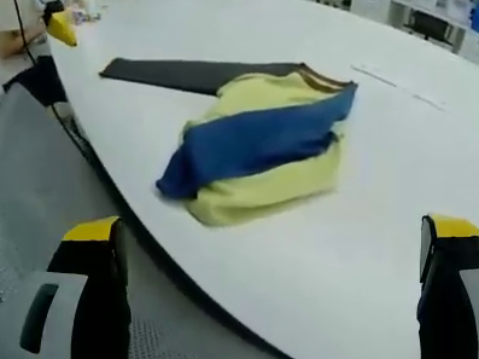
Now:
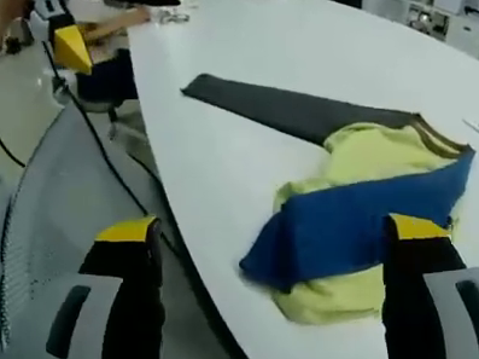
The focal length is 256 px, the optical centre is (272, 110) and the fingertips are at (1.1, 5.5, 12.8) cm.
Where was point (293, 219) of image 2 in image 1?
[191, 142]
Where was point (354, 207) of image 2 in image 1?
[241, 130]
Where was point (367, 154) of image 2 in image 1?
[252, 95]
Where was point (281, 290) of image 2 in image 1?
[190, 198]
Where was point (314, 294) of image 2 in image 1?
[216, 195]
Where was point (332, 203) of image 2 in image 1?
[222, 128]
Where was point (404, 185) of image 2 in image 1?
[286, 114]
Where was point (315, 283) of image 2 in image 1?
[215, 185]
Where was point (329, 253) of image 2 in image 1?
[224, 162]
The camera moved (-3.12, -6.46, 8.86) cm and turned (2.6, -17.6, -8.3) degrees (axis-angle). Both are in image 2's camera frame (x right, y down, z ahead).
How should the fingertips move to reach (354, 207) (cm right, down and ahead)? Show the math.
Same point in image 1: (241, 130)
Lens distortion: too large to triangulate
Estimated depth ≈ 27.0 cm
Right of the camera ≈ 9.4 cm
Down from the camera ≈ 11.2 cm
From the fingertips = (right, down, depth) - fingertips = (9.4, 11.2, 27.0) - (1.1, 5.5, 12.8) = (8.3, 5.7, 14.2) cm
Would the fingertips close on that exact spot? no
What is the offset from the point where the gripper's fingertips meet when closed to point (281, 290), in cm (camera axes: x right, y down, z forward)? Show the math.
Same point in image 1: (190, 198)
Lens distortion: too large to triangulate
Estimated depth ≈ 20.1 cm
Right of the camera ≈ 0.8 cm
Down from the camera ≈ 17.3 cm
From the fingertips = (right, down, depth) - fingertips = (0.8, 17.3, 20.1) - (1.1, 5.5, 12.8) = (-0.3, 11.8, 7.3) cm
Would the fingertips close on that exact spot? no
